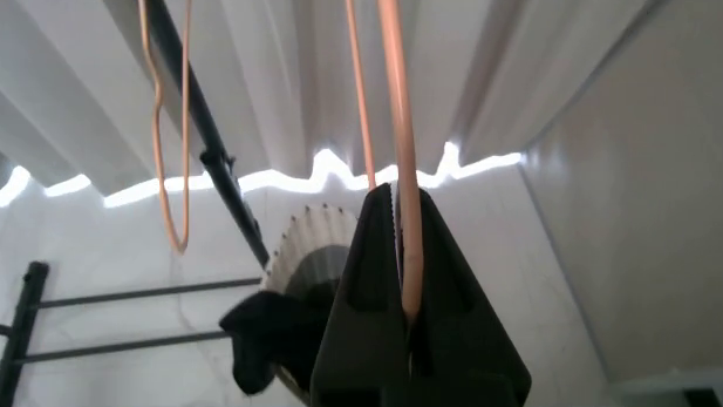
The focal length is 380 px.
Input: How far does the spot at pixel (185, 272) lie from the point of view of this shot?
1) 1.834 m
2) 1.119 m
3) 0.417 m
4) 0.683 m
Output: 2)
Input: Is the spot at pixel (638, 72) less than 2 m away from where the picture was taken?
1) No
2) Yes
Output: 2)
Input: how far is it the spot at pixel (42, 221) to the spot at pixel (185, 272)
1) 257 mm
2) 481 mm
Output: 2)
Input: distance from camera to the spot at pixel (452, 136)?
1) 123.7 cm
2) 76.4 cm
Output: 1)
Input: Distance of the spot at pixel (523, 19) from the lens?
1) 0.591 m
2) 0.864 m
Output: 2)
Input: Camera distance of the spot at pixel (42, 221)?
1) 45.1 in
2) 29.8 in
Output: 1)
